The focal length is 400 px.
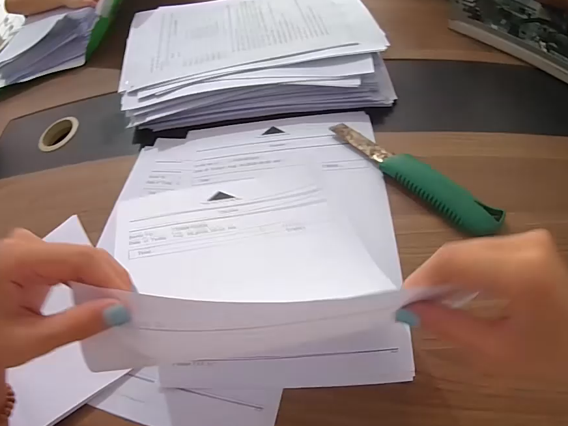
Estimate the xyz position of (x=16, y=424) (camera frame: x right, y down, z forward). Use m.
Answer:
(-0.248, 0.195, 0.276)

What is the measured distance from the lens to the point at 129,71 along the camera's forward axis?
0.491m

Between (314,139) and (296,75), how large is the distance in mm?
84

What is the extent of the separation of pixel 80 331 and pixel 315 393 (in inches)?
7.79

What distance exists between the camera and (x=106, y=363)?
18.0cm

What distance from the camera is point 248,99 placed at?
460 millimetres

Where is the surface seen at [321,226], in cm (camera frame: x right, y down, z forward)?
(3.4, 1.2, 36.3)

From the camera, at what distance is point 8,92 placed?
0.627 m

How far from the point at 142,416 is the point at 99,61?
60.1 centimetres

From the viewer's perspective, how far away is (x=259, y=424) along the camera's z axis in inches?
10.94

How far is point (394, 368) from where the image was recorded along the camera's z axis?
0.291 m

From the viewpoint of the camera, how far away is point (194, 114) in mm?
466

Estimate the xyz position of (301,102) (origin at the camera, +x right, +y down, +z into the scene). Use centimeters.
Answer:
(2.2, -12.9, 45.6)

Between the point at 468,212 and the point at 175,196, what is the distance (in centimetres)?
28.2

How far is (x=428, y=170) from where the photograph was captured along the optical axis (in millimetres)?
370

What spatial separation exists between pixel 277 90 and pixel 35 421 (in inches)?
17.12

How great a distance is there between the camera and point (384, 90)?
468mm
